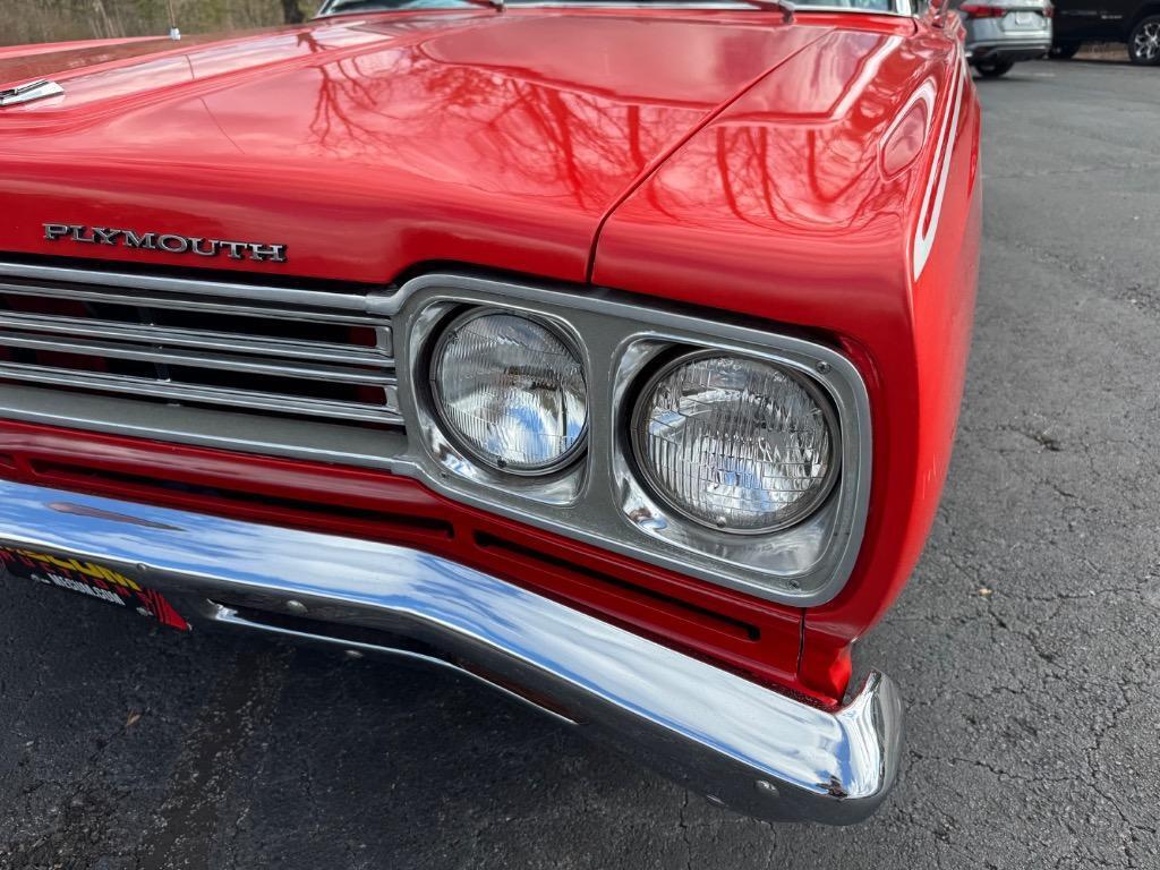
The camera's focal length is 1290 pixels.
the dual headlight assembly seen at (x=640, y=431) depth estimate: 94.1 cm
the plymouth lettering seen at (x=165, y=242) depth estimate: 100.0 cm
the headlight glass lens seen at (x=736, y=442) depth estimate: 92.0 cm
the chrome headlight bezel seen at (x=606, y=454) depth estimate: 94.5 cm
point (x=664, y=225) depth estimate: 88.1 cm
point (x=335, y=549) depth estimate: 105.4 cm
